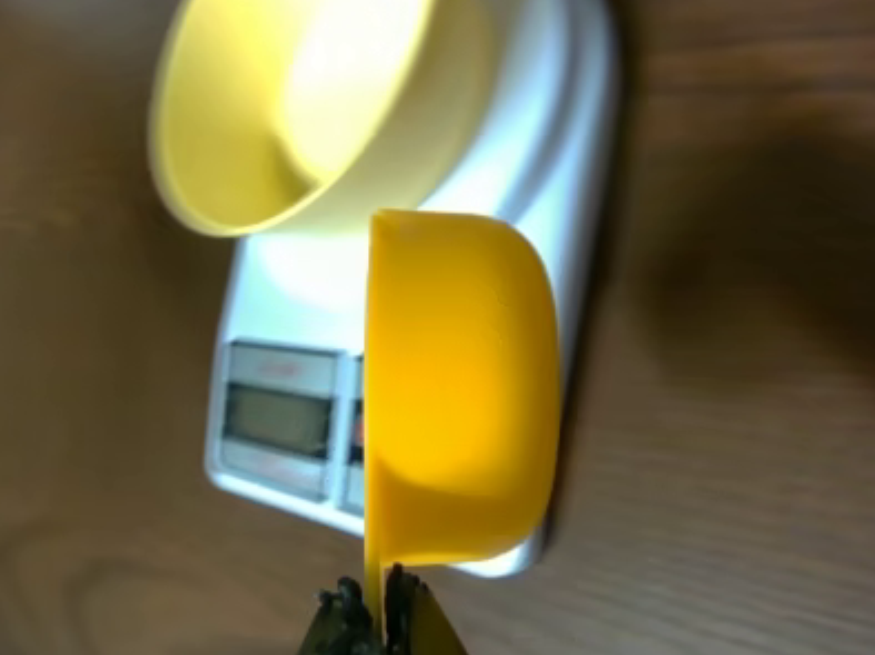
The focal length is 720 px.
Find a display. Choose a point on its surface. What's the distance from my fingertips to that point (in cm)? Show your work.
Where the fingertips would meet: at (355, 654), depth ≈ 9.5 cm
Display: at (278, 418), depth ≈ 28.2 cm
Forward = object depth - fingertip depth = 28.2 - 9.5 = 18.7 cm
Right of the fingertips ≈ -3.0 cm
Down from the fingertips ≈ -2.3 cm
Straight-line distance = √(forward² + right² + down²) = √(18.7² + (-3.0)² + (-2.3)²) = 19.1 cm
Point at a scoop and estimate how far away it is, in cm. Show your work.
Location: (460, 314)
Edges: (463, 216), (463, 560)
Apparent size = 560 - 216 = 344 px
Actual size ≈ 5.1 cm
Distance from the camera = focal length · actual size / apparent size = 720 · 5.1 / 344 = 10.7 cm
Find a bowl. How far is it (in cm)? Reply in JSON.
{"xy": [323, 89], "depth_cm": 25.9}
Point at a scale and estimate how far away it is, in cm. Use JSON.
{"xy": [525, 180], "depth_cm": 21.2}
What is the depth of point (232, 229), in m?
0.211
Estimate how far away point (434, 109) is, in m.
0.195
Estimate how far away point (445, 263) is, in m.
0.105
